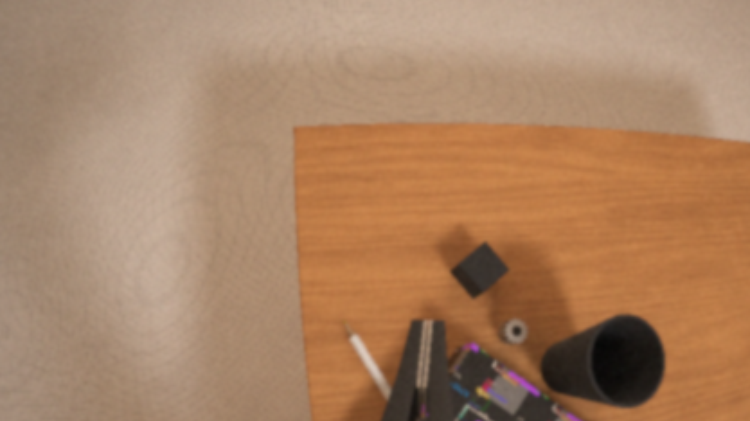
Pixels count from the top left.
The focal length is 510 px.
How far must you still advance to be level with the gear? -> 22.6 cm
How far must I push the gripper forward so the fingertips line up with the cup? -> 19.4 cm
how much distance between gripper fingers and the pencil seen at [367, 362] -> 26.3 cm
